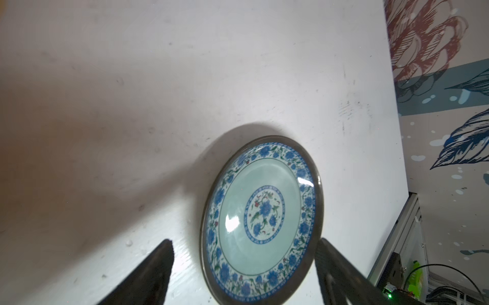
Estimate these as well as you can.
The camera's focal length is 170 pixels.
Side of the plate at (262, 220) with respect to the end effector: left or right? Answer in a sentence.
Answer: Pretty sure it's right.
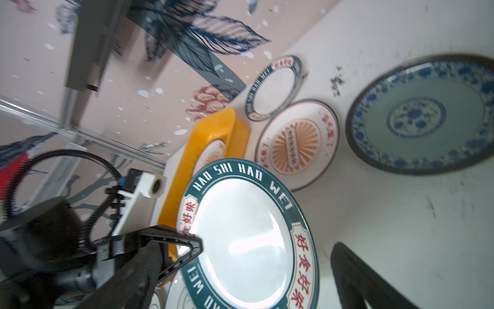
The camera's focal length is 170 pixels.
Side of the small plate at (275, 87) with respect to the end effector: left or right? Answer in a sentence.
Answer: Pretty sure it's right.
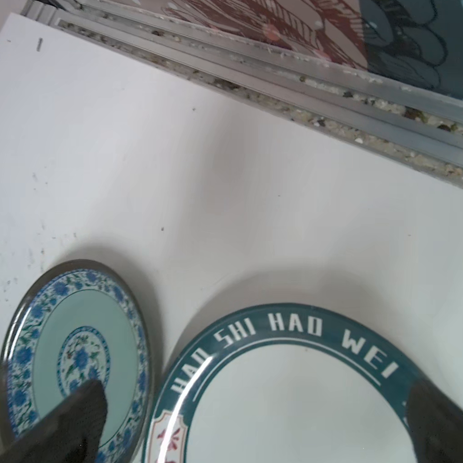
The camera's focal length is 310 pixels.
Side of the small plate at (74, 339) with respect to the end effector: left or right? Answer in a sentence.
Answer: Pretty sure it's left.
